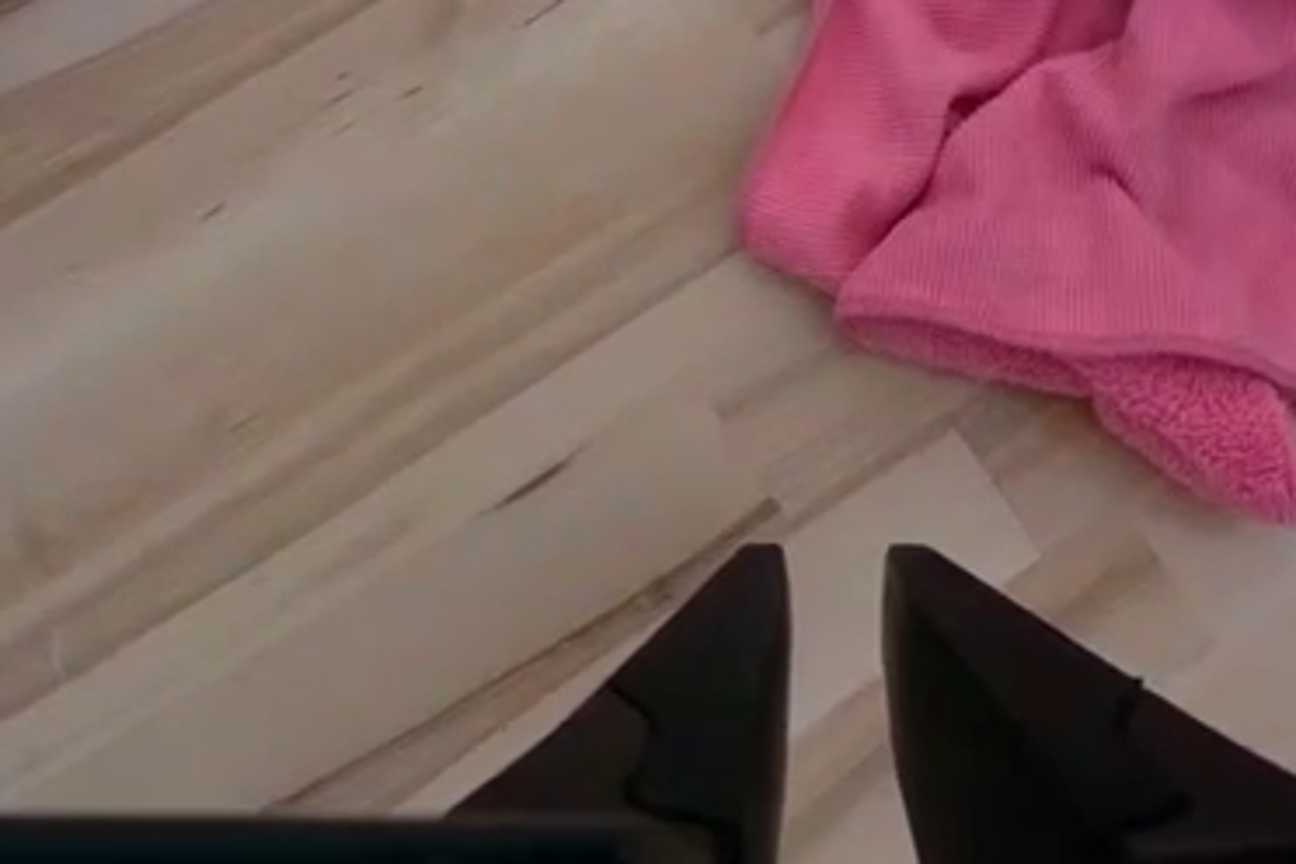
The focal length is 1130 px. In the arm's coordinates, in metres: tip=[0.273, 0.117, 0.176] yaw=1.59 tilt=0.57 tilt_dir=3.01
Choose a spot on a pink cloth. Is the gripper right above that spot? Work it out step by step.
Pink cloth: at (1116, 175)
Going straight down, the gripper lands at: (710, 638)
Error right in the picture ≈ 0.102 m
Error up in the picture ≈ 0.114 m
Picture right, in the arm's axes = (cos(yaw), sin(yaw)) = (cos(1.59), sin(1.59)) = (-0.019, 1.000)
Picture up, in the arm's axes = (-sin(yaw), cos(yaw)) = (-1.000, -0.019)
Move = error right × picture right + error up × picture up = 0.102 × (-0.019, 1.000) + 0.114 × (-1.000, -0.019) = (-0.116, 0.100) m
Goal = tip + move = (0.273, 0.117) + (-0.116, 0.100) = (0.157, 0.217) m
Length of the move = √((-0.116)² + 0.100²) = 0.153 m
Lined up (within 0.02 m)? 0.153 ≥ 0.02, so no
